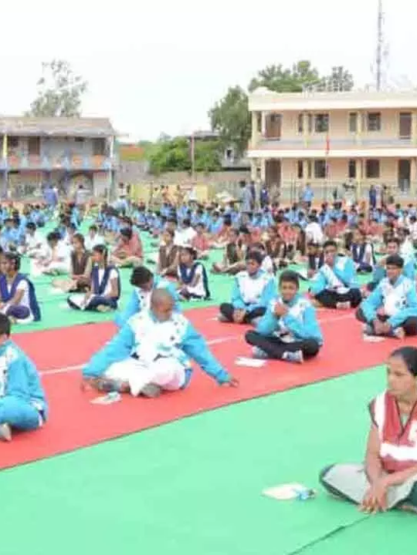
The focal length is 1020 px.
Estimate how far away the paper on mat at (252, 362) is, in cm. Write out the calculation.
Endpoints: (235, 360), (266, 363)
Real size ≈ 29.4 cm
Size in pixels = sqrt((266 - 235)^2 + (363 - 360)^2) = 31 px
Distance = focal length * real size / size in pixels = 1020 * 29.4 / 31 = 967.4 cm
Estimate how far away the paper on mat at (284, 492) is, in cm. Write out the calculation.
Endpoints: (262, 491), (312, 491)
Real size ≈ 27.4 cm
Size in pixels = 312 - 262 = 50 px
Distance = focal length * real size / size in pixels = 1020 * 27.4 / 50 = 559.0 cm
